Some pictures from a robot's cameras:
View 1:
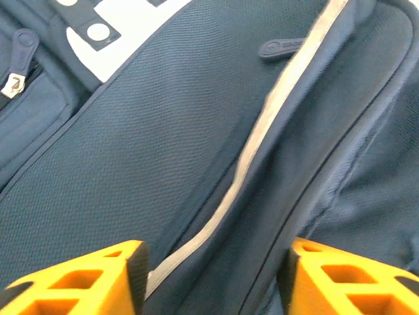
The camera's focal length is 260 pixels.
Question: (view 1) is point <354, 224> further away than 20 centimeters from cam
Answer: no

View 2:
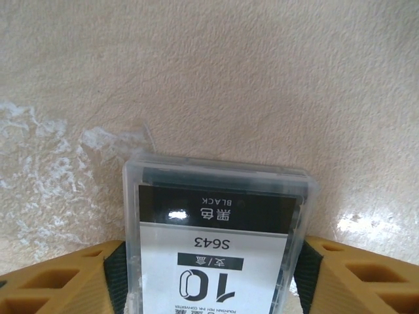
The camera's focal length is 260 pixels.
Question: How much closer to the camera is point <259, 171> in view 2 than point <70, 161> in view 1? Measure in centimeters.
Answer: 7.2 centimeters

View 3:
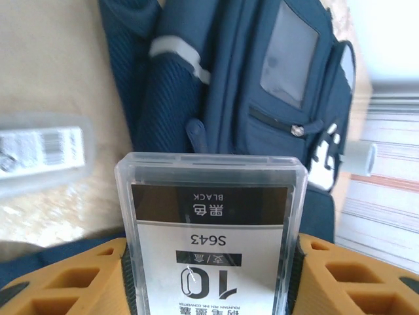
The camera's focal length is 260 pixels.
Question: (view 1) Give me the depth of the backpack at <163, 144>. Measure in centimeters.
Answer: 14.9 centimeters

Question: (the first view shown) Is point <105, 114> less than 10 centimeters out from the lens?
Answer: no

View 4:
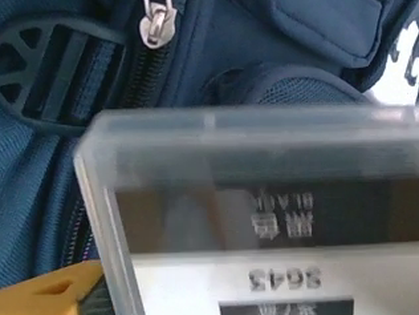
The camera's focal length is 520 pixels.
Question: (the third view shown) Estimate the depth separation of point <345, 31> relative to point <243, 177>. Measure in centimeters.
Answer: 46.4 centimeters

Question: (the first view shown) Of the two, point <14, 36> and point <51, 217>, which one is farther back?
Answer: point <14, 36>

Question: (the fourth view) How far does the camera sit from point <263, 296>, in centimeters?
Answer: 8.1 centimeters

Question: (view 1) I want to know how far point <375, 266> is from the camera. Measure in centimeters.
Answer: 6.7 centimeters

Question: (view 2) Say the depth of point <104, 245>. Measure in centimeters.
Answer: 8.5 centimeters

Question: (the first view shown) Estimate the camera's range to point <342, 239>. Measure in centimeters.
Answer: 13.4 centimeters

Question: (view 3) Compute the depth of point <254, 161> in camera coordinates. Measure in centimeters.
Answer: 7.2 centimeters

